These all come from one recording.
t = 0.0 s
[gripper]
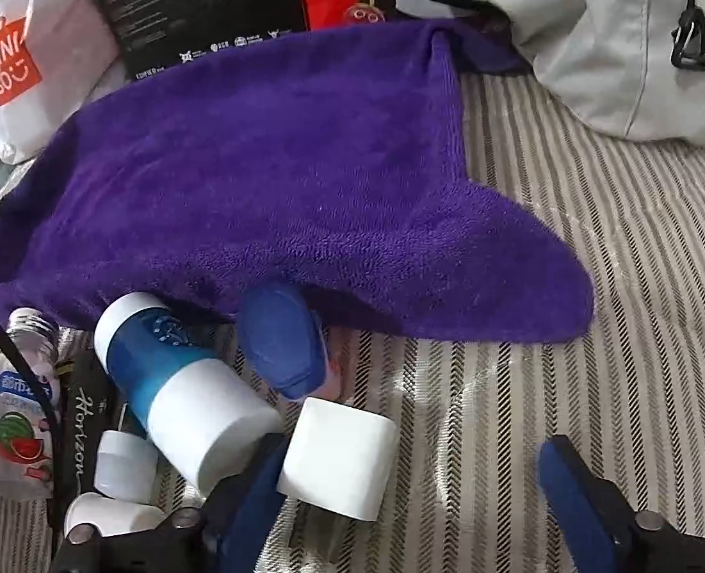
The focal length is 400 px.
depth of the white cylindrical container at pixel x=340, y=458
9.5 cm.
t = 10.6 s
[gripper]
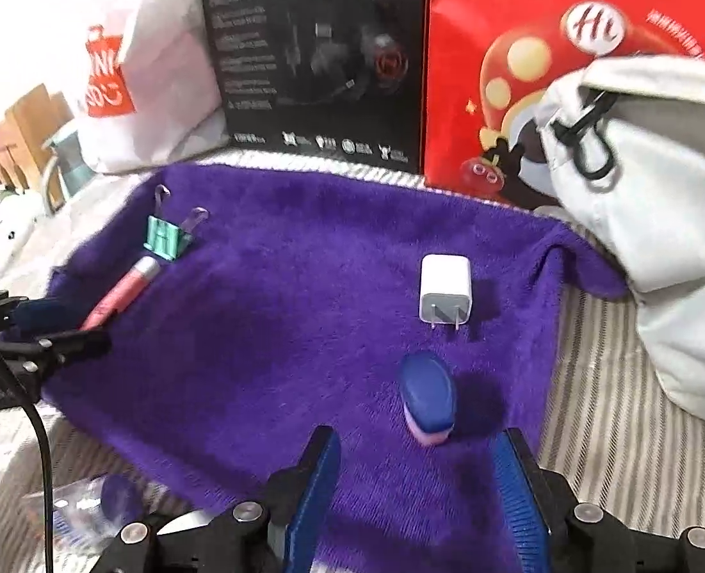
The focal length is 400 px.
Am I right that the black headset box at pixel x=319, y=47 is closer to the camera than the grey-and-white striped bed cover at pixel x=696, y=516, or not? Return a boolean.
False
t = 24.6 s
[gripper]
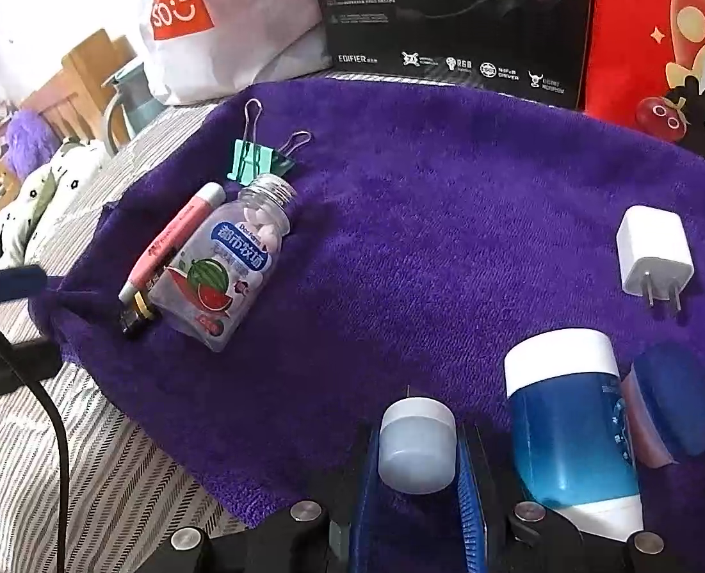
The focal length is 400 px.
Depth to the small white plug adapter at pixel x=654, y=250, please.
11.3 cm.
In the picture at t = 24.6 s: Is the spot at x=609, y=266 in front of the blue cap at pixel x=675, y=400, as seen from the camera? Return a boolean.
False
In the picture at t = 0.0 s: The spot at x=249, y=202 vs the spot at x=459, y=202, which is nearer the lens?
The spot at x=459, y=202.
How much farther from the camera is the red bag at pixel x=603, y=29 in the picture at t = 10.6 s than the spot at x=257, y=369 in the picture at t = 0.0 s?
4.7 cm.
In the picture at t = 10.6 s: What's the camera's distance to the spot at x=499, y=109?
22.5 cm.
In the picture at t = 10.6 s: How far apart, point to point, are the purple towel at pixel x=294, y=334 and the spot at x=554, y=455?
15.3 cm.
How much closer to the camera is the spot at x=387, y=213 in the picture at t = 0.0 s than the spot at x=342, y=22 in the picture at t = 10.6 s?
8.5 cm.
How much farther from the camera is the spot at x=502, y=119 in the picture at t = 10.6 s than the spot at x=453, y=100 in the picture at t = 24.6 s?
3.9 cm.
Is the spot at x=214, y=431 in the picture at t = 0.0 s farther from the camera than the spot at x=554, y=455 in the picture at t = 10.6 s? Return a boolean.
False
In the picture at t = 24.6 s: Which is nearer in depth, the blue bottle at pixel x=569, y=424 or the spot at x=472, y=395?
The blue bottle at pixel x=569, y=424.
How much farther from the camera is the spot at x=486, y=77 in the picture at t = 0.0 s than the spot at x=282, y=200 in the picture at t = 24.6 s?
5.7 cm.
